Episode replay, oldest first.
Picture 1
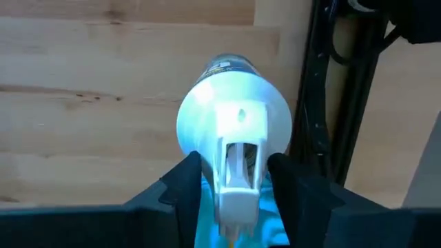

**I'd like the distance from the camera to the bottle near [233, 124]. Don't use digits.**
Three inches.

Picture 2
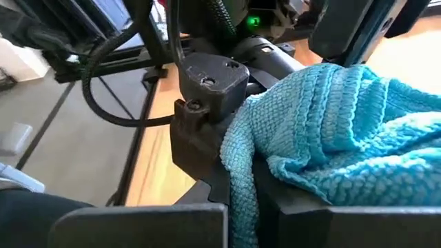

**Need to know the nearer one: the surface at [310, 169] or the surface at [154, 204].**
The surface at [310, 169].

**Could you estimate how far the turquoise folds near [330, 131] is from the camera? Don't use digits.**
Three inches.

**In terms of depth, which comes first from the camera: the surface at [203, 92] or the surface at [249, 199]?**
The surface at [249, 199].

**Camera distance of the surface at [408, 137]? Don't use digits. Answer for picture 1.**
Eleven inches.

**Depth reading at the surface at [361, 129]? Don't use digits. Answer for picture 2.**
Three inches.

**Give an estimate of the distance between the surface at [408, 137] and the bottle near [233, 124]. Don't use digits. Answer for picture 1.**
Twelve inches.

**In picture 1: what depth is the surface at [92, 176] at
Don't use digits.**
Thirteen inches.

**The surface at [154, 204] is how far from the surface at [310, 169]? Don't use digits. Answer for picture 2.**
Eleven inches.

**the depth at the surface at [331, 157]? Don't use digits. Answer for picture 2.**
Three inches.

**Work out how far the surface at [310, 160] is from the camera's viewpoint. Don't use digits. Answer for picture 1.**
Eleven inches.

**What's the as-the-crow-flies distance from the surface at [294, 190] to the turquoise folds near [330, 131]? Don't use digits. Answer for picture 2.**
One inch.

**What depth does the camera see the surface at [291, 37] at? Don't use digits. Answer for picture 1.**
Ten inches.

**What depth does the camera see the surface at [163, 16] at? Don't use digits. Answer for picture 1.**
Nine inches.

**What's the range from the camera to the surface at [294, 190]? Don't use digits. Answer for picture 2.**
Three inches.

